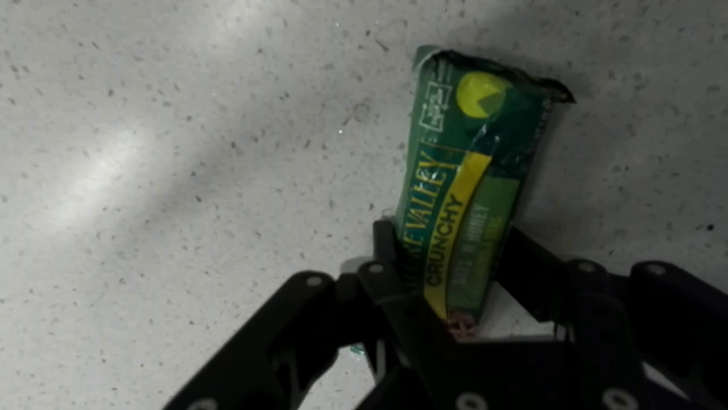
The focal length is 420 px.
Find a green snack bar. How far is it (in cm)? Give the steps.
Position in the image: (464, 188)
Endpoints: (409, 279), (500, 64)
Apparent size = √((500 − 409)² + (279 − 64)²) = 233 px
Physical size ≈ 7.6 cm
Depth = focal length × physical size ÷ apparent size = 420 × 7.6 ÷ 233 = 13.7 cm
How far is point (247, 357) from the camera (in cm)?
8.8
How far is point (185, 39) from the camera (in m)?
0.152
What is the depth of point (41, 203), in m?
0.189
